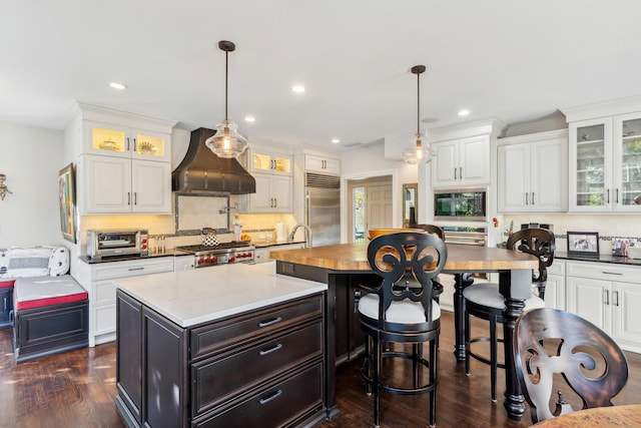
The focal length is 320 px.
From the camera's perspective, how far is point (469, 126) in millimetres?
4227

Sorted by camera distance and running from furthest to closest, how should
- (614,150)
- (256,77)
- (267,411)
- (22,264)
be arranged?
(22,264), (614,150), (256,77), (267,411)

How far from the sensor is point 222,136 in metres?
2.48

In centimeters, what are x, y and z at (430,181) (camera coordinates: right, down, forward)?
(157, -46, 466)

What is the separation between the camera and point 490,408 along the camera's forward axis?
7.52 feet

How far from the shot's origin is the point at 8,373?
112 inches

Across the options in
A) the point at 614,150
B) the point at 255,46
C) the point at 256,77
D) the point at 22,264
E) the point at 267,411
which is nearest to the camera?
the point at 267,411

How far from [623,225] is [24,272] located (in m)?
7.25

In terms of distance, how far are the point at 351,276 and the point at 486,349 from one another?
1671 millimetres

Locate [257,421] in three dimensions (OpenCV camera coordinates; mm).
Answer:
(-337, 1117, 1748)

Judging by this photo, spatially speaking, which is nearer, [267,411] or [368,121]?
[267,411]

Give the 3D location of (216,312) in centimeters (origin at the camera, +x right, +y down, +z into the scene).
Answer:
(-50, 47, 156)

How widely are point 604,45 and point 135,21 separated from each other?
10.4 ft

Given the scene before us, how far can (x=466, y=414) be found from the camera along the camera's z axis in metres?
2.22

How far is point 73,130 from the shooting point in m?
3.95

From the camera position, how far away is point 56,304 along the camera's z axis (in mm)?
3303

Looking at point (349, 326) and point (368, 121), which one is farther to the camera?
point (368, 121)

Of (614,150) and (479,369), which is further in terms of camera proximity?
(614,150)

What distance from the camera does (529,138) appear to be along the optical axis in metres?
4.04

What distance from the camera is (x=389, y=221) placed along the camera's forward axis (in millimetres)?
5664

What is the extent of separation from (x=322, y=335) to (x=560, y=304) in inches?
120

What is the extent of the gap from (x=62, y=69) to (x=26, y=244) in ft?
9.87

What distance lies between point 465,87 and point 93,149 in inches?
155
